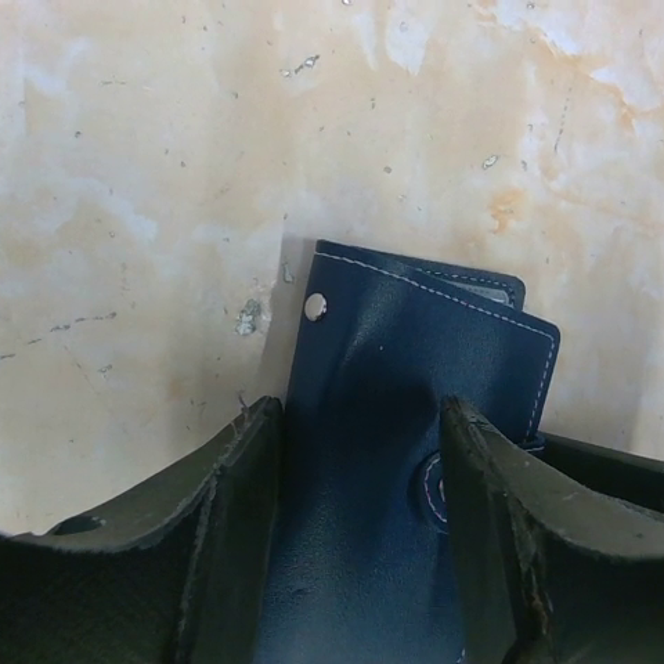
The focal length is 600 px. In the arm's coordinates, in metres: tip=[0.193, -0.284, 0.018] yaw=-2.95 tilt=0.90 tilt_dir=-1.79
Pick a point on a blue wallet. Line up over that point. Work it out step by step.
Blue wallet: pixel (418, 335)
Spot straight below the gripper: (356, 409)
Error right in the picture ~ 0.014 m
Error up in the picture ~ 0.019 m
Picture right, in the arm's axes = (cos(yaw), sin(yaw)) = (cos(-2.95), sin(-2.95)) = (-0.982, -0.190)
Picture up, in the arm's axes = (-sin(yaw), cos(yaw)) = (0.190, -0.982)
Move = error right * picture right + error up * picture up = 0.014 * (-0.982, -0.190) + 0.019 * (0.190, -0.982) = (-0.010, -0.021) m
New position = tip + move = (0.193, -0.284) + (-0.010, -0.021) = (0.183, -0.305) m
Length of the move = sqrt((-0.010)**2 + (-0.021)**2) = 0.023 m
Lined up already (within 0.02 m)? 0.023 >= 0.02, so no
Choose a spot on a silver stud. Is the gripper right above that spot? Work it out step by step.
Silver stud: pixel (316, 303)
Spot straight below the gripper: (356, 409)
Error right in the picture ~ -0.011 m
Error up in the picture ~ 0.027 m
Picture right, in the arm's axes = (cos(yaw), sin(yaw)) = (cos(-2.95), sin(-2.95)) = (-0.982, -0.190)
Picture up, in the arm's axes = (-sin(yaw), cos(yaw)) = (0.190, -0.982)
Move = error right * picture right + error up * picture up = -0.011 * (-0.982, -0.190) + 0.027 * (0.190, -0.982) = (0.016, -0.024) m
New position = tip + move = (0.193, -0.284) + (0.016, -0.024) = (0.209, -0.308) m
Length of the move = sqrt(0.016**2 + (-0.024)**2) = 0.029 m
Lined up (within 0.02 m)? 0.029 >= 0.02, so no
